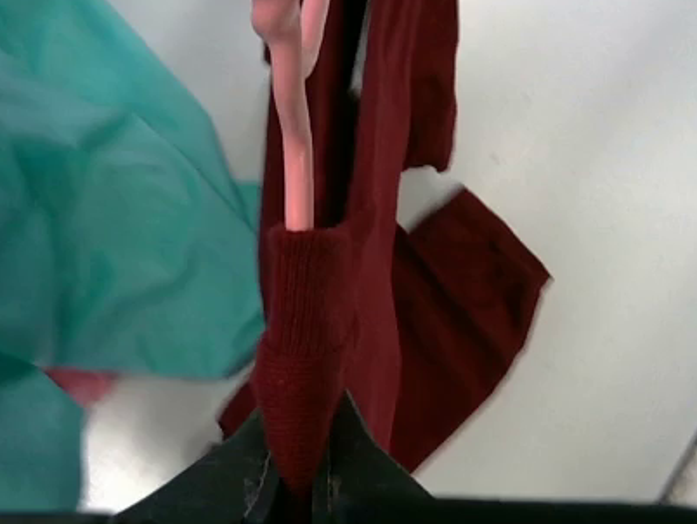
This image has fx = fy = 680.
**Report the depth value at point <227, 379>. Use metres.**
The range from the camera to point <227, 379> is 0.479 metres.

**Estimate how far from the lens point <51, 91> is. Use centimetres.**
The camera is separated from point <51, 91> by 51.3 centimetres.

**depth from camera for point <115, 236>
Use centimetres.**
The estimated depth of point <115, 236> from the camera is 48.1 centimetres.

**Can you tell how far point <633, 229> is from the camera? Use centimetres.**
The camera is separated from point <633, 229> by 48.9 centimetres.

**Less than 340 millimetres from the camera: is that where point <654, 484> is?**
No.

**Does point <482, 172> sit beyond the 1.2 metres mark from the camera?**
No.

